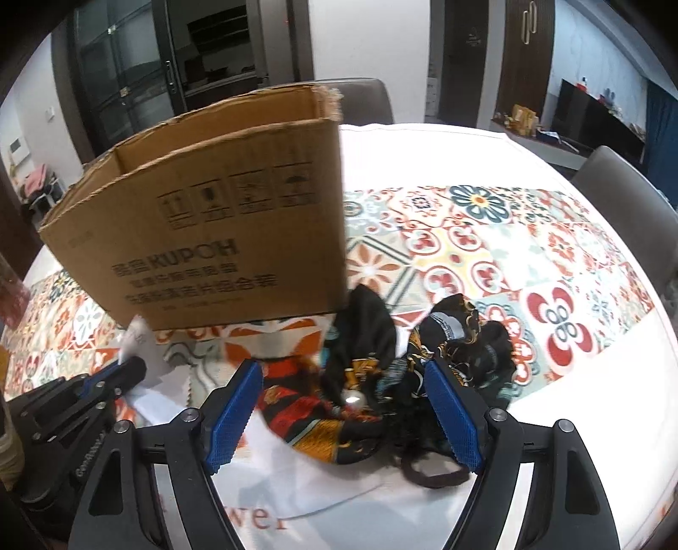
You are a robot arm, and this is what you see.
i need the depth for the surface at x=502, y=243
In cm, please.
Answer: 25.7 centimetres
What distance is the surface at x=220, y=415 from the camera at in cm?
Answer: 7.0 centimetres
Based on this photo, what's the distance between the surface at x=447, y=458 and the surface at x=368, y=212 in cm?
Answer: 25.8 centimetres
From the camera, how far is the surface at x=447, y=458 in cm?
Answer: 13.0 centimetres
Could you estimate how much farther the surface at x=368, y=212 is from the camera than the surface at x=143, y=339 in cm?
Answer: 14.6 centimetres
